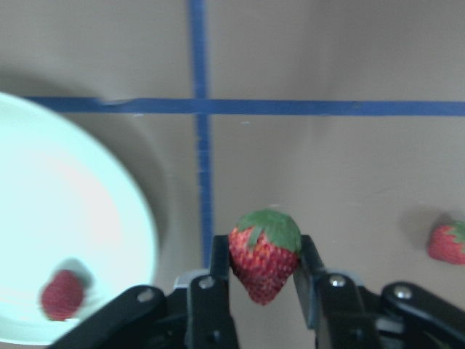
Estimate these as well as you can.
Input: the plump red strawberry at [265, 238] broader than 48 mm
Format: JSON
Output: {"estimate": false}
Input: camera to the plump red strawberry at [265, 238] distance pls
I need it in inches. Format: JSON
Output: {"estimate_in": 5.3}
